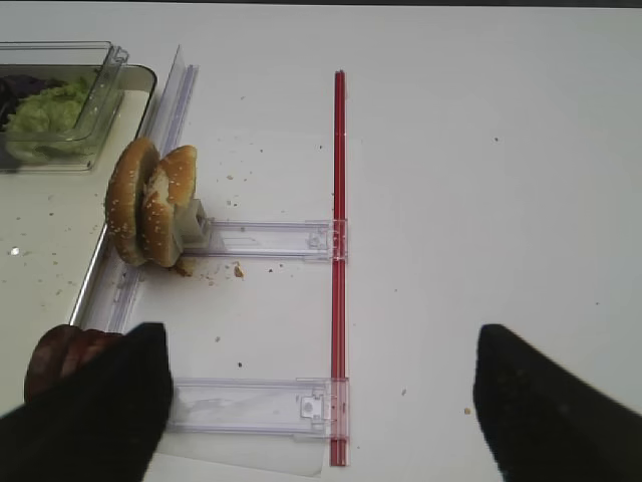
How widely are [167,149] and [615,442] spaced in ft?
1.495

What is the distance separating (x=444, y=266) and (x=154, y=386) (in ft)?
1.038

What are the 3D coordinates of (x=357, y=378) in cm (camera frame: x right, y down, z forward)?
(2.3, 10.6, 34.0)

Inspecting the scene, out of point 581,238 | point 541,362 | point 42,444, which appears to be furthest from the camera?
point 581,238

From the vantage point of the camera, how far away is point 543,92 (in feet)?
1.725

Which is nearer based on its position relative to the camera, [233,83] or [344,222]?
[344,222]

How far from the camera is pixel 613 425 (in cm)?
7.5

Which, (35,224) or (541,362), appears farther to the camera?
(35,224)

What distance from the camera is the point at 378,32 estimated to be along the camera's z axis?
59.1 cm

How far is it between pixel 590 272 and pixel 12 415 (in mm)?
409

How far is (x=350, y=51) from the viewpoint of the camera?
0.568 metres

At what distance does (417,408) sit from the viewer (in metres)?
0.329

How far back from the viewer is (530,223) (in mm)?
422

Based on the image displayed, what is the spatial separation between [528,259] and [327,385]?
0.634ft

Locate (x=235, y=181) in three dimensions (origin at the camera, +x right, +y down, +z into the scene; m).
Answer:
(-0.081, -0.041, 0.447)

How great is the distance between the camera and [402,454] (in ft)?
1.022

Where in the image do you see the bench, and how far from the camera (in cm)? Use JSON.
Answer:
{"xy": [482, 151], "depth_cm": 47.3}

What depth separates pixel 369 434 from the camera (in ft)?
1.046
